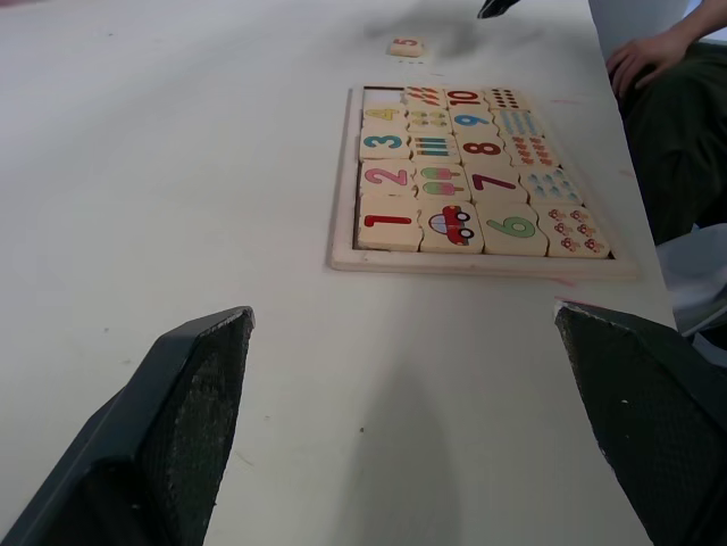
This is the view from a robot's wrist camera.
> What's the distance to the point at column 524, row 79 from the camera position in centimetres? Digits only.
35.5
> Determine the additional camera distance of the point at column 690, row 183 over the point at column 595, row 330. (in centimetres) Digits only.
71.1
> Please tell me the depth of the point at column 299, row 308 as seen from the camera. (in centimetres) Digits only.
16.8
> the depth at the point at column 439, row 135 in centimetres? Digits only.
26.8
> what's the real distance the point at column 481, row 55 to the point at column 595, row 330
(in centimetres) Digits only.
37.3
> The point at column 201, row 295: less than 10 centimetres from camera?
no
> How far into the scene is the point at column 481, row 55, counting from the camera in centimetres? Digits only.
39.3
